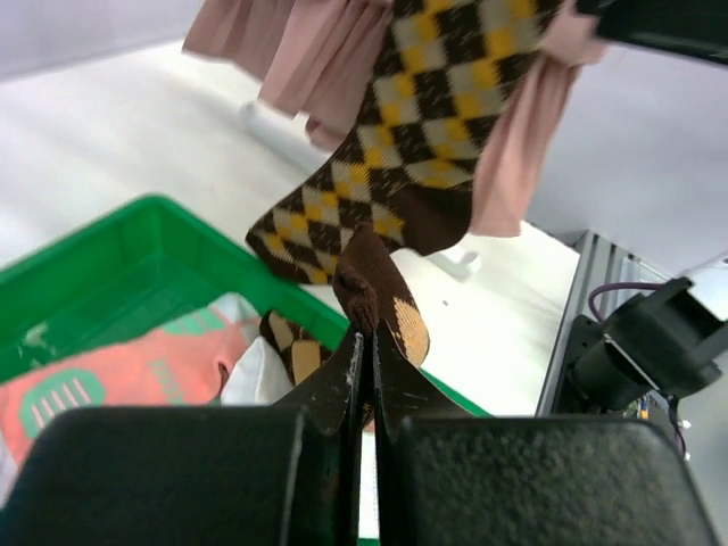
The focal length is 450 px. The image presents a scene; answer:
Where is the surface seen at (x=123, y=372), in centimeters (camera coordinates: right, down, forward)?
(-17.8, 7.1, 31.8)

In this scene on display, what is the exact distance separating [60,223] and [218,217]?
144 mm

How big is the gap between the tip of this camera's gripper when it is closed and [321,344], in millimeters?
224

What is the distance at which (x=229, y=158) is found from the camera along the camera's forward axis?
1.796 feet

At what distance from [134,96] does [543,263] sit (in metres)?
0.58

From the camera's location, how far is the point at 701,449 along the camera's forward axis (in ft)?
1.55

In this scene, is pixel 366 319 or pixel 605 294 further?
pixel 605 294

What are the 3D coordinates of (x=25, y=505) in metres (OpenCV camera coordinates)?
(-0.024, 0.016, 0.030)

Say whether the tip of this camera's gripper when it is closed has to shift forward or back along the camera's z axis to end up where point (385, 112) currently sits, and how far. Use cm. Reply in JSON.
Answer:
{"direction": "forward", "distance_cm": 9.0}

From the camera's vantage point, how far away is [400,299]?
6.49 inches

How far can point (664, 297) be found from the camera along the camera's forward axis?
1.204ft

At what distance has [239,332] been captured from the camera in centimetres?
36.3

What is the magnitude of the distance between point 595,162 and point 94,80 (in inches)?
27.08

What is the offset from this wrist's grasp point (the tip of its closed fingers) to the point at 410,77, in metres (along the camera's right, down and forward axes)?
(0.022, -0.117, 0.073)

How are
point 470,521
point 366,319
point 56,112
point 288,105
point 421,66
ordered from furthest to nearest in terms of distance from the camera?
point 56,112
point 288,105
point 421,66
point 366,319
point 470,521

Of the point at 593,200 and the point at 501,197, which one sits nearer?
the point at 501,197

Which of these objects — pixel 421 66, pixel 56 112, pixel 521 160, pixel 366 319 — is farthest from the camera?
pixel 56 112

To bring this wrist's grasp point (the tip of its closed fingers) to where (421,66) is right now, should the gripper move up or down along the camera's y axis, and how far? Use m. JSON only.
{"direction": "up", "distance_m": 0.120}

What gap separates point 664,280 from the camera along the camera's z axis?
2.165 feet

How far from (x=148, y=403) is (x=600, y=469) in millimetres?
332

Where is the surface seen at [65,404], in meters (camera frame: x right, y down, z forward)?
(-0.206, 0.088, 0.297)

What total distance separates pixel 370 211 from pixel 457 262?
26.5 cm

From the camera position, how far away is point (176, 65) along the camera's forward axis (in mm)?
651

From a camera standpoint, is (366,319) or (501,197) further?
(501,197)

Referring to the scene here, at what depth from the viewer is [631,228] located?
2.163 ft

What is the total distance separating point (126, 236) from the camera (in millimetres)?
378

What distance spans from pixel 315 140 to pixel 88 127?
28.1cm
